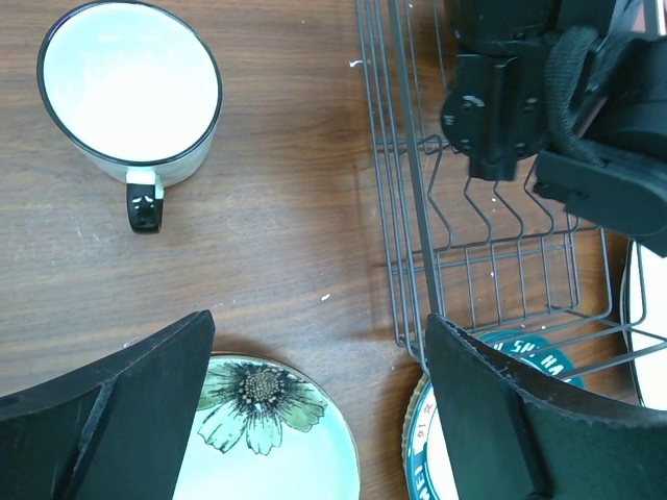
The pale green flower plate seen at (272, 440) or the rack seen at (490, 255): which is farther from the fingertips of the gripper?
the rack

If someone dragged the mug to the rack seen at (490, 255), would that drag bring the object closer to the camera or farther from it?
farther

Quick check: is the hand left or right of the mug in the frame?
right

